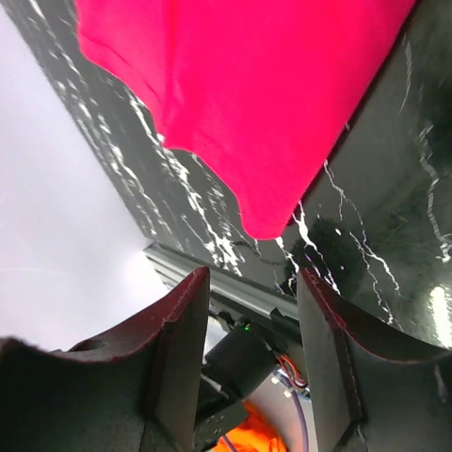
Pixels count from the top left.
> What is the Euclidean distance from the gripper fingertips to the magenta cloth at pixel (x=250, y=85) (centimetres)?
Approx. 11 cm
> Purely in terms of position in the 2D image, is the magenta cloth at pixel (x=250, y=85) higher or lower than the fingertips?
Higher
